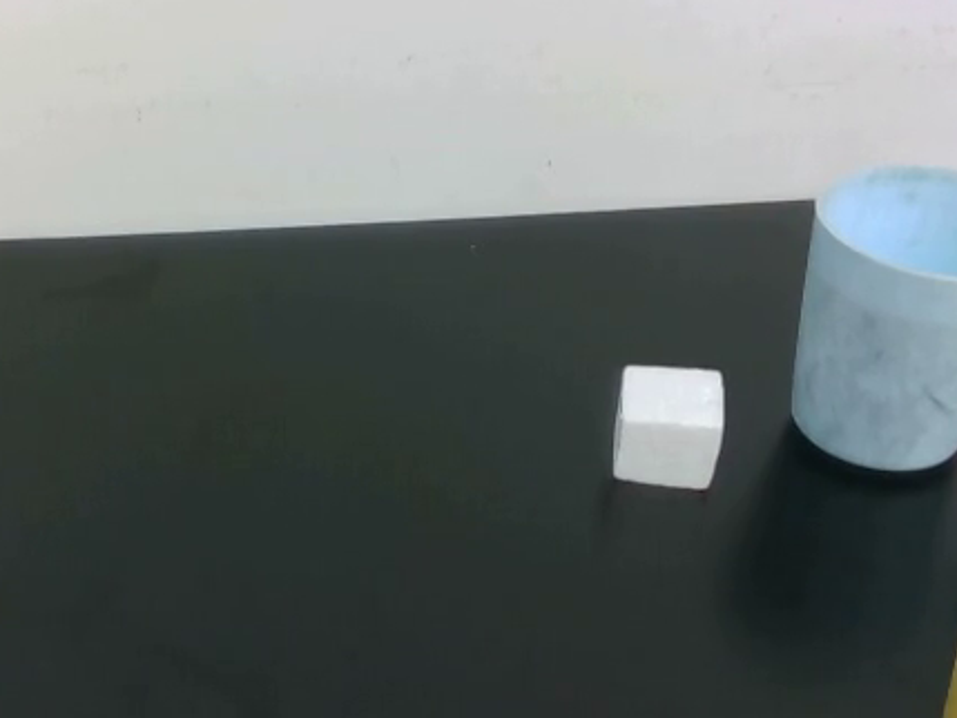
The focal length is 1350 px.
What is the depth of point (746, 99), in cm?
62.7
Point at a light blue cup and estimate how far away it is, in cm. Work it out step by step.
Pixel: (906, 319)
Edge pixels: (896, 168), (896, 471)
Size in pixels = 471 - 168 = 303 px
Physical size ≈ 10.8 cm
Distance = focal length × physical size / size in pixels = 1350 × 10.8 / 303 = 48.1 cm
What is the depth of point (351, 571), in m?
0.46
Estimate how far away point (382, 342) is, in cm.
56.8
